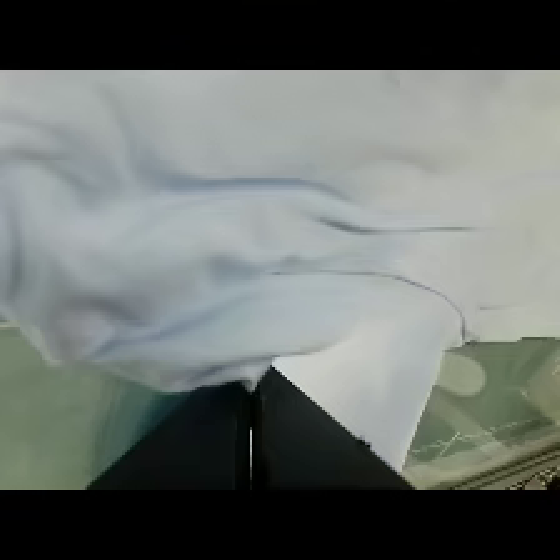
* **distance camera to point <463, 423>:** 15.9 inches
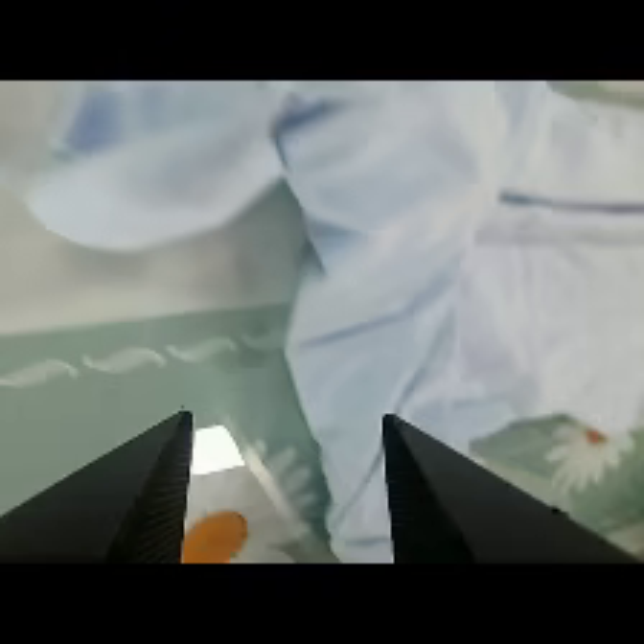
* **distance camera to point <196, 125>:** 10.3 inches
